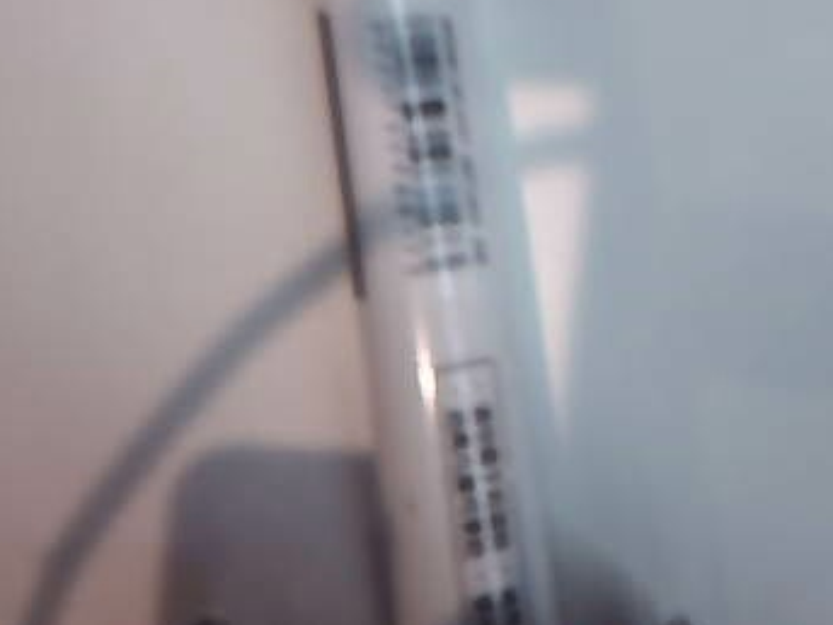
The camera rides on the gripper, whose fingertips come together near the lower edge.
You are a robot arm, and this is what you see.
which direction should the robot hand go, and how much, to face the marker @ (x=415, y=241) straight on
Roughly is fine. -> left 0 inches / up 1 inch
